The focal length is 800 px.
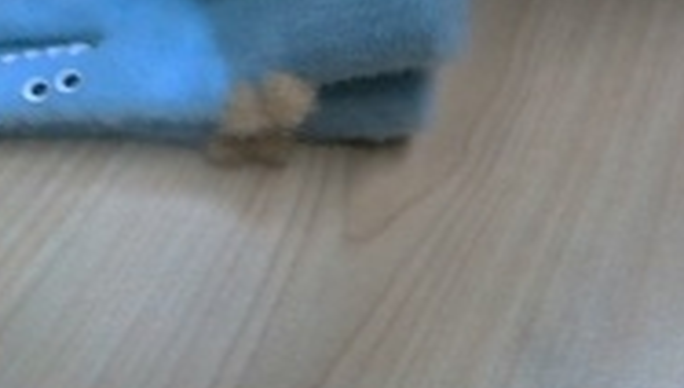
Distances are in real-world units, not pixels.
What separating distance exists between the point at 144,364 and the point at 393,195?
61 mm

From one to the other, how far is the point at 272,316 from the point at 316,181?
3.4 cm

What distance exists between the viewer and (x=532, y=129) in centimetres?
18.0

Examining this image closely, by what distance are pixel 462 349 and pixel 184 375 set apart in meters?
0.049

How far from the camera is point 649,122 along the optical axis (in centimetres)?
18.4

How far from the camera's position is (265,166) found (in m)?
0.167

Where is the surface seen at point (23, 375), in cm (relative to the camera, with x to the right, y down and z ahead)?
(-5.6, 3.2, 13.2)

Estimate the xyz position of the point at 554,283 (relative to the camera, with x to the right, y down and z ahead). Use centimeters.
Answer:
(3.9, 1.7, 15.4)

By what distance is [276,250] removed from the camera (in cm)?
15.4

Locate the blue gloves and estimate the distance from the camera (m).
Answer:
[184,9], 0.171 m

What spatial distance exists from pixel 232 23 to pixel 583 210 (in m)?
0.081

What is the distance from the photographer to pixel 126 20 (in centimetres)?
17.1

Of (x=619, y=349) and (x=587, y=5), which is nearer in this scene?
(x=619, y=349)

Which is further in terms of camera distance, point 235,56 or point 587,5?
point 587,5

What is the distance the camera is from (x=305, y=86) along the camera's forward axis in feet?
0.523

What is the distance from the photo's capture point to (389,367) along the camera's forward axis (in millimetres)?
139

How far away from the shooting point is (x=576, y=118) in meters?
0.183

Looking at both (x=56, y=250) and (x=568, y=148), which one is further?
(x=568, y=148)
